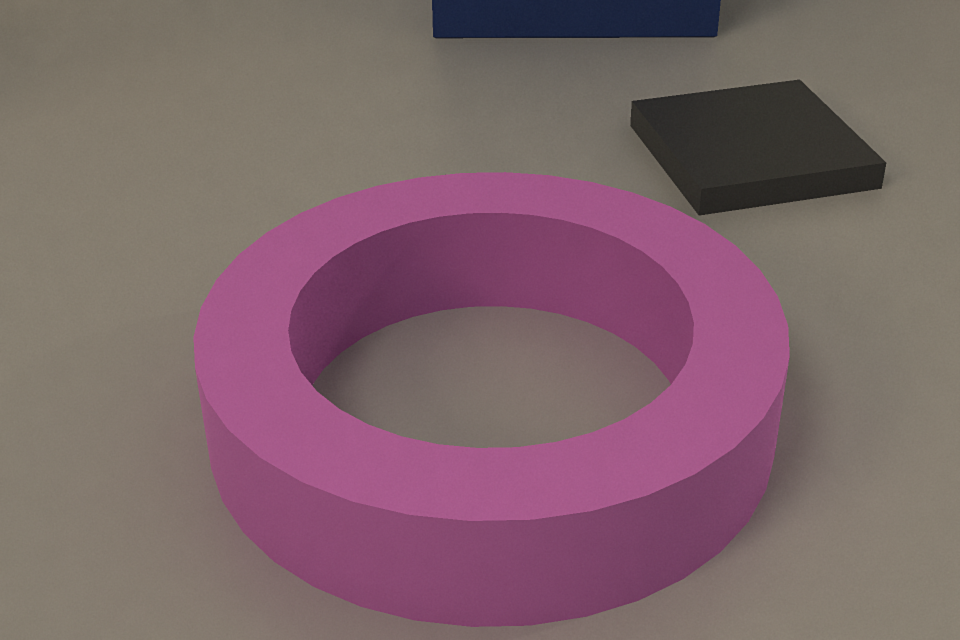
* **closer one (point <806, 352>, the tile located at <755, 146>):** Point <806, 352>.
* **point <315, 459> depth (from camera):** 0.227 m.
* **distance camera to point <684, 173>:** 0.341 m.
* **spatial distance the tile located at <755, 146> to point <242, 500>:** 0.172 m.
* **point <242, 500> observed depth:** 0.241 m.
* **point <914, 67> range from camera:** 0.403 m.
